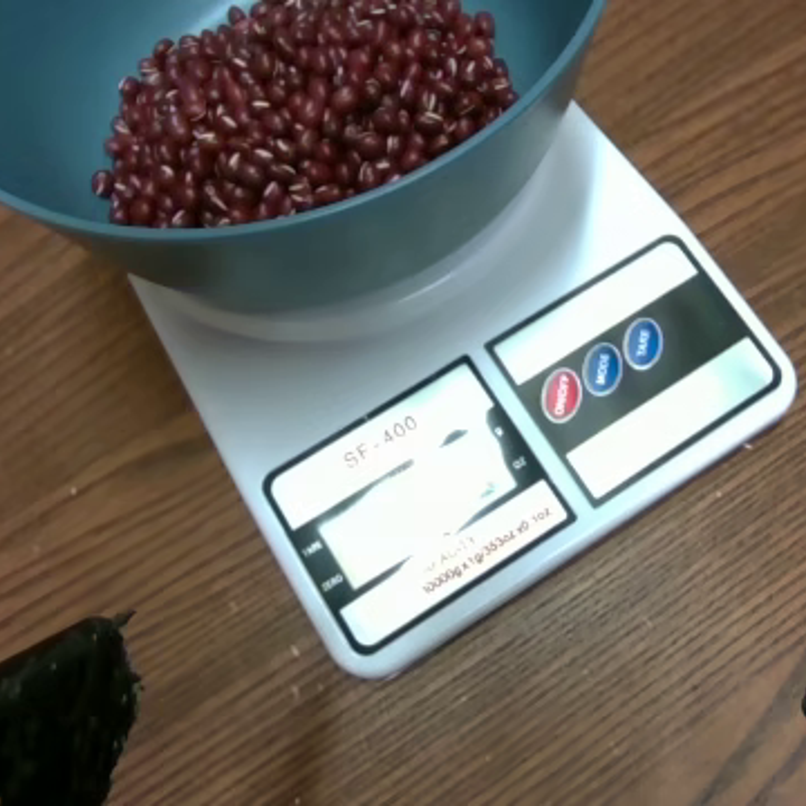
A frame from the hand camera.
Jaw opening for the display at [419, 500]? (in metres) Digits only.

0.067

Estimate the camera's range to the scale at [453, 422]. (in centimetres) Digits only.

20.4

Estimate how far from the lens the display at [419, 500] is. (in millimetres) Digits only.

198

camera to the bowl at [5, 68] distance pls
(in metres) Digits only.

0.187

